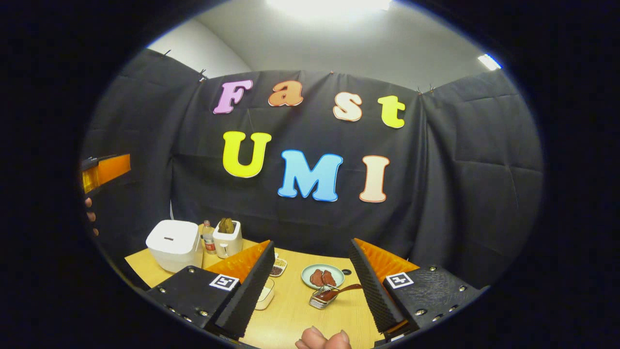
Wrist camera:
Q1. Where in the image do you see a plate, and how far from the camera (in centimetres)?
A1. (310,272), 60.0 cm

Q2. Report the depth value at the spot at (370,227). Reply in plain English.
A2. The range from the camera to the spot at (370,227) is 84.7 cm.

